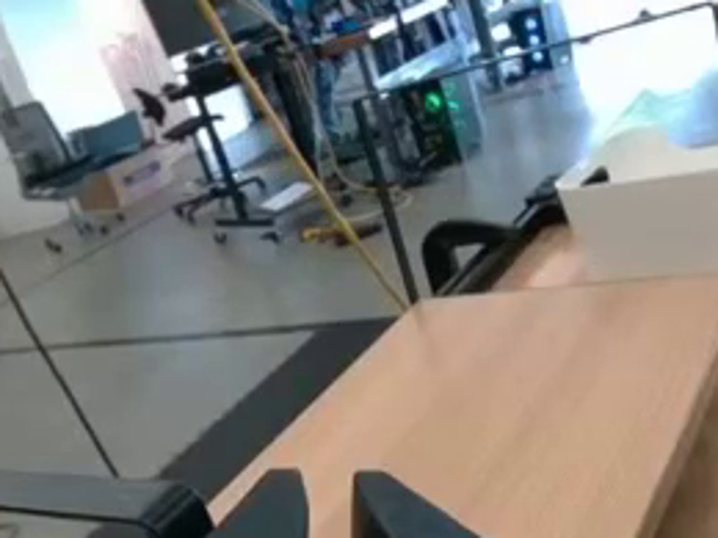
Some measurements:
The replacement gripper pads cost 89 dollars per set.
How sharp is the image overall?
The image is rather soft and blurry, especially in the background.
Is the point at column 252, row 382 more in the foreground than the point at column 144, row 117?
yep
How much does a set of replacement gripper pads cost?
89 dollars
For my depth test, please say which of the spot near column 553, row 429 and the point at column 78, row 351 is the farther object.
point at column 78, row 351
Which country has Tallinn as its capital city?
Estonia
which is nearer, the point at column 614, row 321 or the point at column 100, row 274
point at column 614, row 321
What's the spatial distance between the point at column 78, row 351 and the spot near column 553, row 429 in metres?
3.83
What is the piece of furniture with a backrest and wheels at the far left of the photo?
It is an office chair.
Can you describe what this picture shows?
A tilted view over a light wood surface with dark gripper fingers at the bottom edge, a white box to the right, and a workspace with chairs and equipment on a grey floor behind.
